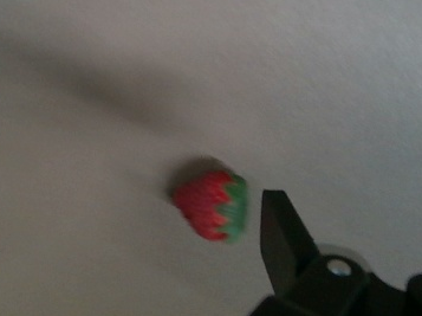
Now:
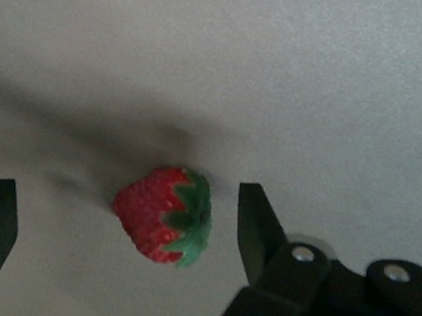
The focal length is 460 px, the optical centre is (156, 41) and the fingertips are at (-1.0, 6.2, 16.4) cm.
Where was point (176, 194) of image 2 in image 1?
[224, 191]
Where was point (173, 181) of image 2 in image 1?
[221, 181]
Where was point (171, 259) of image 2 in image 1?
[219, 238]
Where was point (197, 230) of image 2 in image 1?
[240, 218]
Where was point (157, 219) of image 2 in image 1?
[209, 209]
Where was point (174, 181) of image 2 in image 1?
[222, 181]
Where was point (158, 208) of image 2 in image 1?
[210, 201]
